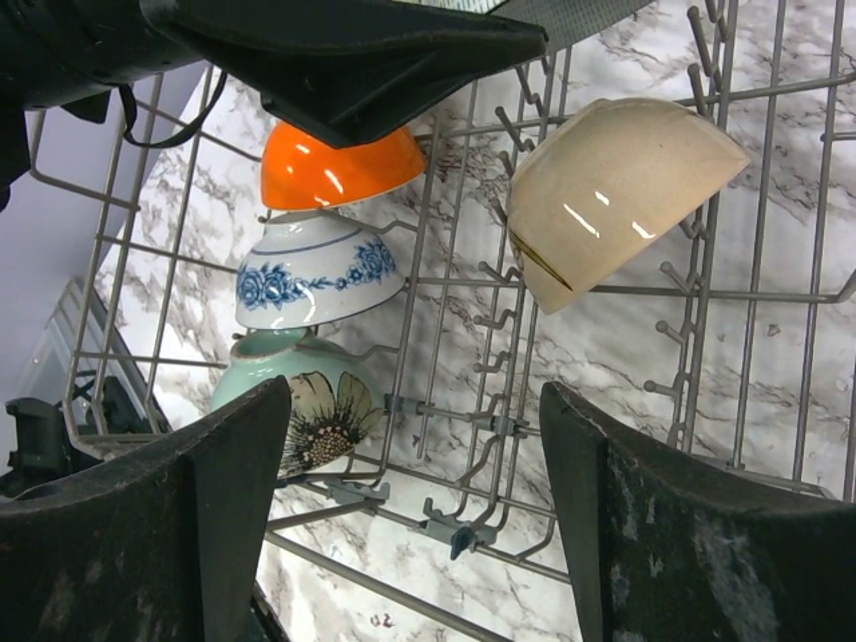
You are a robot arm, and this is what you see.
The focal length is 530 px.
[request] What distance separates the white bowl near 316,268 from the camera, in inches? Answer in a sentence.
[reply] The white bowl near 316,268 sits 12.3 inches from the camera.
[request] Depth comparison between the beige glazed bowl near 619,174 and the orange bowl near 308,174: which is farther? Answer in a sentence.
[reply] Of the beige glazed bowl near 619,174 and the orange bowl near 308,174, the one sitting further away is the orange bowl.
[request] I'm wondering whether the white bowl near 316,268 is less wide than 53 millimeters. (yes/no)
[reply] No.
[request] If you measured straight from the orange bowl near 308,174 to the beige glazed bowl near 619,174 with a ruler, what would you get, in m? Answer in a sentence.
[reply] The distance separating the orange bowl near 308,174 and the beige glazed bowl near 619,174 is roughly 0.194 meters.
